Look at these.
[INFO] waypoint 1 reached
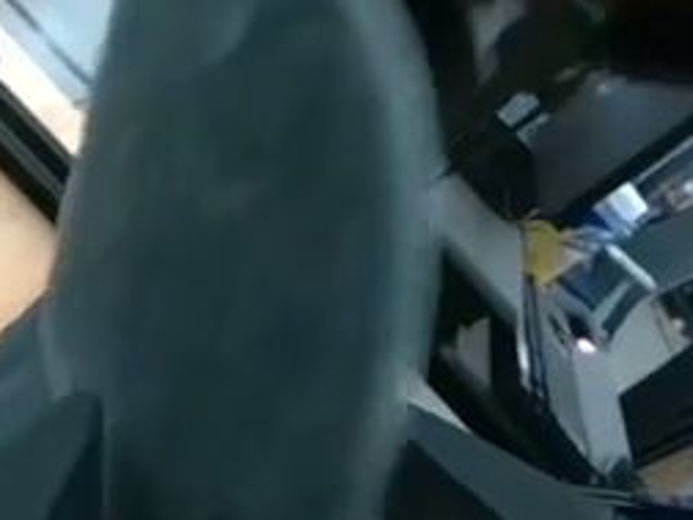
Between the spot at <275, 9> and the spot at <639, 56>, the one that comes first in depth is the spot at <275, 9>.
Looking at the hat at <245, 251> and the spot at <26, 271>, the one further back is the spot at <26, 271>.
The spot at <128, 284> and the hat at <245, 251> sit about 0.6 inches from each other.
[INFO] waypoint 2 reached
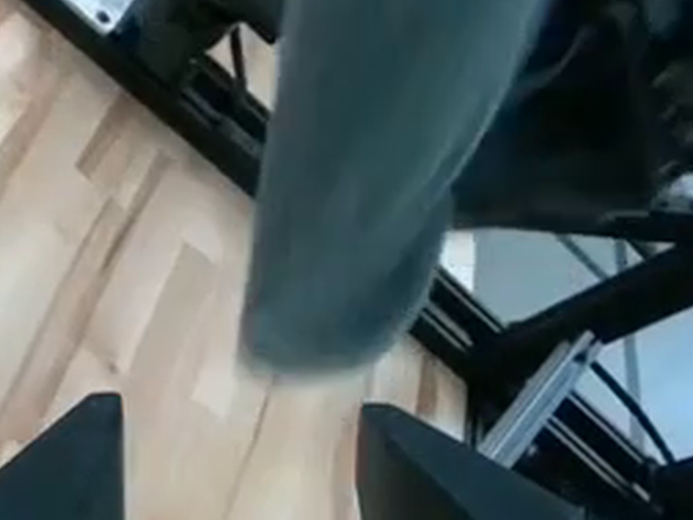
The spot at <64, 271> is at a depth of 19.3 inches.
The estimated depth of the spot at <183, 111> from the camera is 24.2 inches.
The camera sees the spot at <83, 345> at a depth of 18.7 inches.
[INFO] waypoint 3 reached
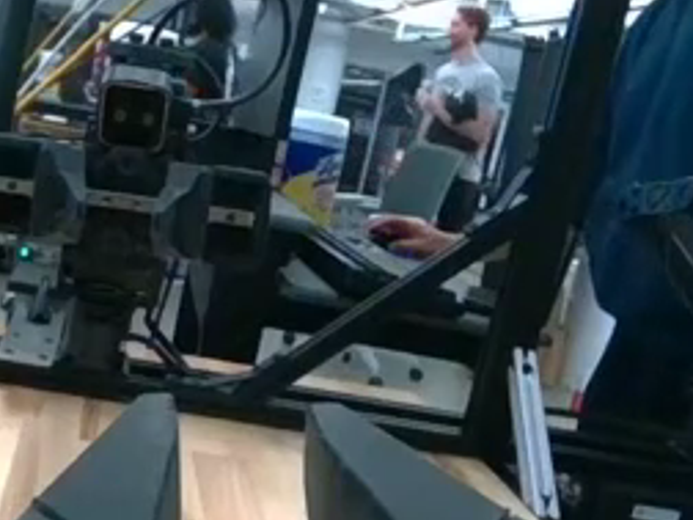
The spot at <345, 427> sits 3.8 inches from the camera.
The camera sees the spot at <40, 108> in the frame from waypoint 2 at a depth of 21.1 inches.
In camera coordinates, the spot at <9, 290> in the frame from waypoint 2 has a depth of 17.9 inches.
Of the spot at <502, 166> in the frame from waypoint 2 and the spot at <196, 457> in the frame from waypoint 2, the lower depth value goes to the spot at <502, 166> in the frame from waypoint 2.
